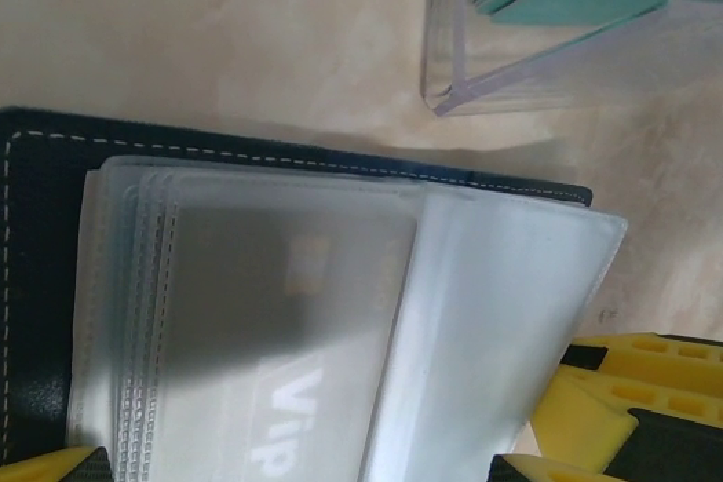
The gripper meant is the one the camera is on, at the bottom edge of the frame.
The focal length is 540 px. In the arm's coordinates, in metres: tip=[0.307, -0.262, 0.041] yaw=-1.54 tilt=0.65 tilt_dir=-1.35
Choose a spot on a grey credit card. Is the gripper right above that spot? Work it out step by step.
Grey credit card: at (277, 344)
Spot straight below the gripper: (249, 432)
Error right in the image: about 0.007 m
Error up in the image: about 0.017 m
Image right, in the arm's axes = (cos(yaw), sin(yaw)) = (cos(-1.54), sin(-1.54)) = (0.031, -1.000)
Image up, in the arm's axes = (-sin(yaw), cos(yaw)) = (1.000, 0.031)
Move = error right * image right + error up * image up = 0.007 * (0.031, -1.000) + 0.017 * (1.000, 0.031) = (0.017, -0.006) m
Goal = tip + move = (0.307, -0.262) + (0.017, -0.006) = (0.324, -0.268) m
Distance to move = sqrt(0.017^2 + (-0.006)^2) = 0.018 m
Lined up (within 0.02 m)? 0.018 < 0.02, so yes
